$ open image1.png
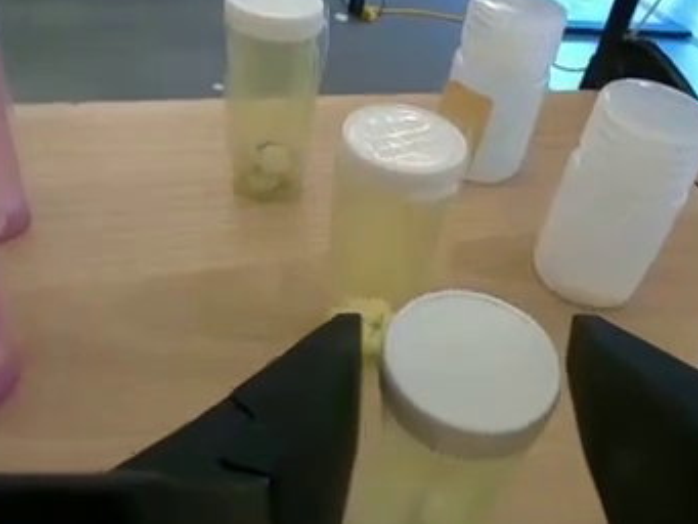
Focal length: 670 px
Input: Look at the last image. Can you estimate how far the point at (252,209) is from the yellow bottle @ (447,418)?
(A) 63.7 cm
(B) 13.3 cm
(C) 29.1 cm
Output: (B) 13.3 cm
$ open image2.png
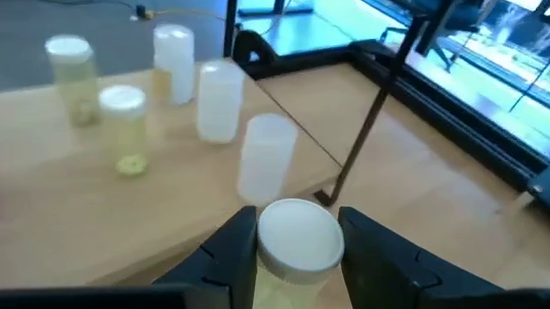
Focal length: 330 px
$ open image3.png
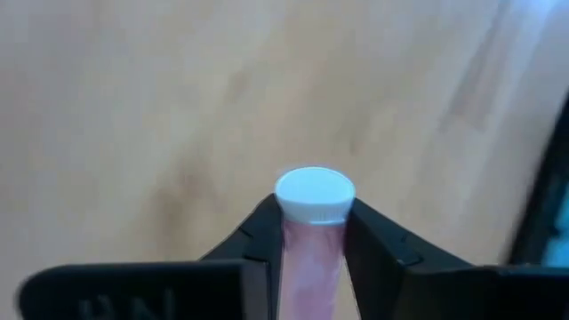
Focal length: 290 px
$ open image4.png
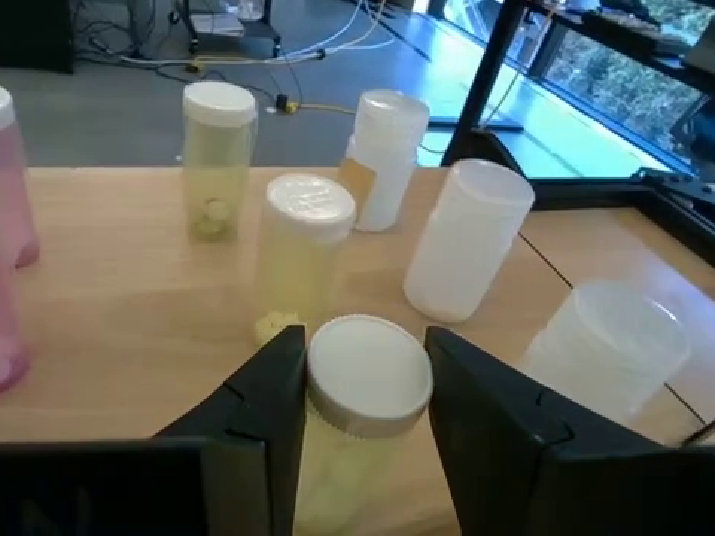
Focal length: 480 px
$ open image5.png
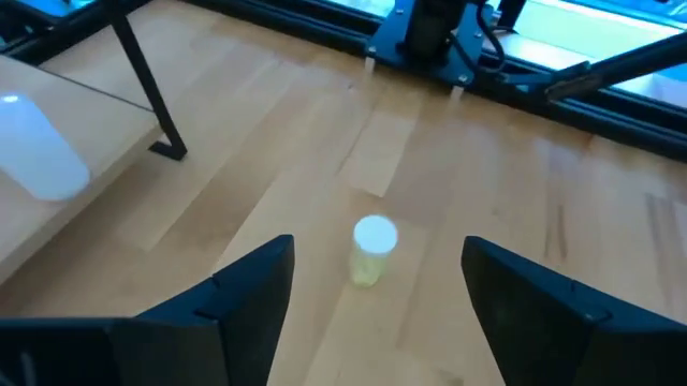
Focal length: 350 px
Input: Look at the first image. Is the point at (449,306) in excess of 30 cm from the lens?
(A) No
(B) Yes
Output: (A) No
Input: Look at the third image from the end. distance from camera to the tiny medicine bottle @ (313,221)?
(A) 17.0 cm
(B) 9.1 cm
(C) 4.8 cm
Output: (B) 9.1 cm
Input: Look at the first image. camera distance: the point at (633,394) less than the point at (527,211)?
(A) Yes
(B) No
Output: (A) Yes
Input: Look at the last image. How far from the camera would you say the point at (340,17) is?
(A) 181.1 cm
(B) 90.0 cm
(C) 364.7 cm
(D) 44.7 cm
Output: (D) 44.7 cm
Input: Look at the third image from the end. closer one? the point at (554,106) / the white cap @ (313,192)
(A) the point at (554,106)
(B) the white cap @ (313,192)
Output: (B) the white cap @ (313,192)
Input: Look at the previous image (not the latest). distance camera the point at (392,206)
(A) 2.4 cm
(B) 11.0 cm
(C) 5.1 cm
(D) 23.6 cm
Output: (D) 23.6 cm
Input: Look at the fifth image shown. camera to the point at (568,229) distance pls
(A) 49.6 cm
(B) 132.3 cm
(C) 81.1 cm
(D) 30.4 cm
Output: (D) 30.4 cm
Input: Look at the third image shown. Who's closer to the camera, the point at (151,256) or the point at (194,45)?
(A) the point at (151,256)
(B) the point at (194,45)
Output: (A) the point at (151,256)
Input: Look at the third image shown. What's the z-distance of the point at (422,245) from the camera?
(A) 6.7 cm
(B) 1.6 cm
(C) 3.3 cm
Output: (A) 6.7 cm
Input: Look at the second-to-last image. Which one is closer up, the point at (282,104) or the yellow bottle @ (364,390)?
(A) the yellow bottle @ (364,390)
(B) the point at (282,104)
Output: (A) the yellow bottle @ (364,390)
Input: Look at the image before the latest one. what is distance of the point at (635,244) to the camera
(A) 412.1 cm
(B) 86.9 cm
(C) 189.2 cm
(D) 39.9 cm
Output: (D) 39.9 cm
